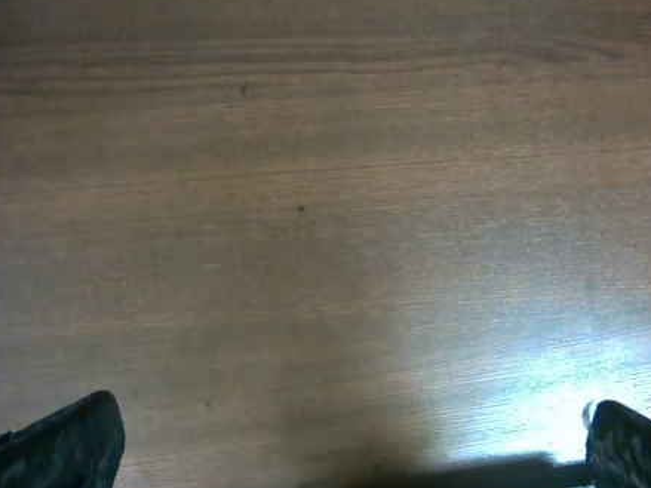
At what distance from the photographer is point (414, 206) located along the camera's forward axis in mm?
363

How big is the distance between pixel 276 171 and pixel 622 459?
0.311m

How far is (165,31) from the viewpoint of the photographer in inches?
14.51

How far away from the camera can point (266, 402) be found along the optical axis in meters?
0.356

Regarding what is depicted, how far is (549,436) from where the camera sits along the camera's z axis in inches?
13.98

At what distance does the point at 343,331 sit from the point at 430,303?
0.227ft

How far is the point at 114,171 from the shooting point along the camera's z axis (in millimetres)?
364

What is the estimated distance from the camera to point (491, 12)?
0.370m

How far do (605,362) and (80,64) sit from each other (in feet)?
1.502

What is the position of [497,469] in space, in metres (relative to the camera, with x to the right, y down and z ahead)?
(0.131, 0.171, 0.354)

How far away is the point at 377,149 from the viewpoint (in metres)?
0.365

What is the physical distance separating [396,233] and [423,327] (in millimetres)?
73

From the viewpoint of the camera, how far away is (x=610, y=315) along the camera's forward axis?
14.14 inches

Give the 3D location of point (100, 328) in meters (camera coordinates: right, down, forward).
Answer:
(-0.162, 0.061, 0.358)

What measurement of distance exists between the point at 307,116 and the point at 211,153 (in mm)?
77

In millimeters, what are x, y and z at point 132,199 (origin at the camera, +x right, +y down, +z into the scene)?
(-140, -33, 363)

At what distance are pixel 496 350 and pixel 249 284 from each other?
192mm

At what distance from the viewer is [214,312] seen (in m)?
0.359
